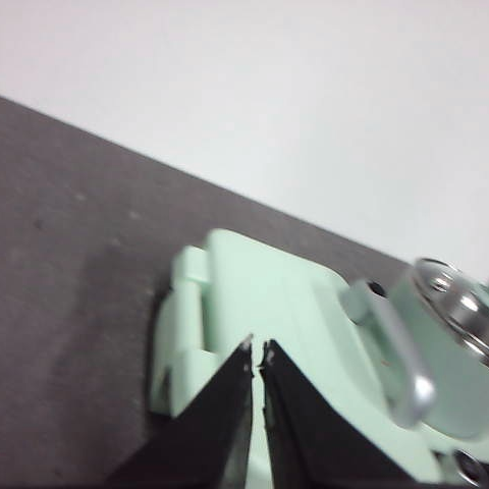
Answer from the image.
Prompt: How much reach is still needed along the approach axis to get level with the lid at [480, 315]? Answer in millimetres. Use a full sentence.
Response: Projected onto the approach axis, the distance from the fingertips to the lid at [480, 315] comes to 273 millimetres.

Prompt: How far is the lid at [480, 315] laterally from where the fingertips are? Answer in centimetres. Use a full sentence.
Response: To line the gripper up with the lid at [480, 315], it needs to move 20.3 centimetres right.

